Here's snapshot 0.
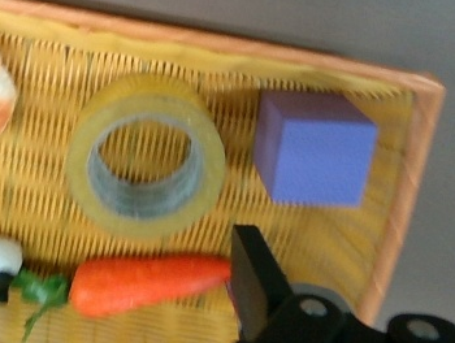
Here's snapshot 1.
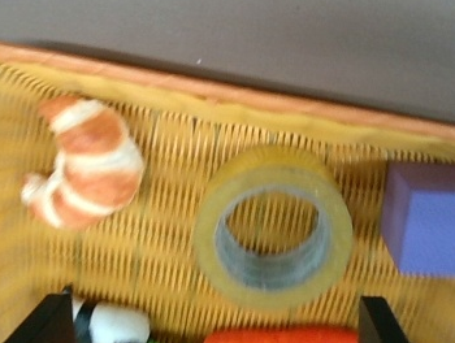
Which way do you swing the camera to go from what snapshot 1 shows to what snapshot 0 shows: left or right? right
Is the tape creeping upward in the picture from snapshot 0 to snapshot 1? no
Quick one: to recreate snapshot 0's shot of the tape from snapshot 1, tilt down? yes
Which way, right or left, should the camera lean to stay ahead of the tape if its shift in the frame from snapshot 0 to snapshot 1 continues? right
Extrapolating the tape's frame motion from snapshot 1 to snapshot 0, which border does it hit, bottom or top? top
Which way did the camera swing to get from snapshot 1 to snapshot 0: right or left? right
